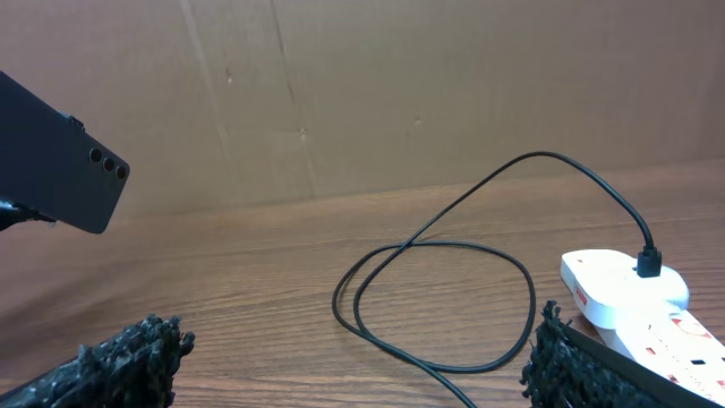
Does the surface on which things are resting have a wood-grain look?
Yes, it does.
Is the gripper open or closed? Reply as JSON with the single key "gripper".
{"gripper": "open"}
I want to know how far the point at (x=43, y=175) is from the cardboard wall located at (x=395, y=92). Give it in centimeters. Say it as you would aloud.
Forty-five centimetres
Where along the depth axis is the point at (x=406, y=204), counting from the camera (centimeters)? Say it as you would aloud.
Fifty-eight centimetres
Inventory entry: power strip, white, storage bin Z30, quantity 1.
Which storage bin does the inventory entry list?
The entry lists storage bin Z30.
Which one's nearer, the cardboard wall located at (x=395, y=92) or the point at (x=303, y=346)?
The point at (x=303, y=346)
which of the point at (x=39, y=372) and the point at (x=134, y=94) does the camera see from farther away
The point at (x=134, y=94)
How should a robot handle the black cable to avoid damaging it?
Grip it gently and avoid yanking or sharply bending it.
